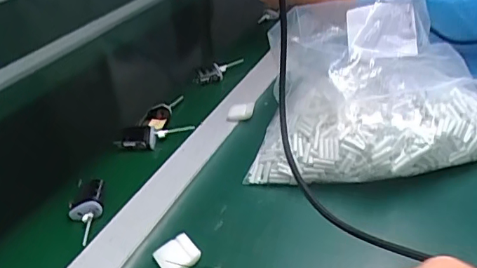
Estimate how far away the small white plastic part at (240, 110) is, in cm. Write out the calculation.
Endpoints: (227, 113), (253, 110)
True span ≈ 3.7 cm
Span in pixels = √((253 − 227)² + (113 − 110)²) = 26 px
Focal length ≈ 460 px
Distance from the camera = focal length × true span / span in pixels = 460 × 3.7 / 26 = 65.5 cm
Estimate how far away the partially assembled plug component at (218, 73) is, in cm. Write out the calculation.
Endpoints: (195, 71), (243, 62)
True span ≈ 8.2 cm
Span in pixels = √((243 − 195)² + (71 − 62)²) = 49 px
Distance from the camera = focal length × true span / span in pixels = 460 × 8.2 / 49 = 77.0 cm
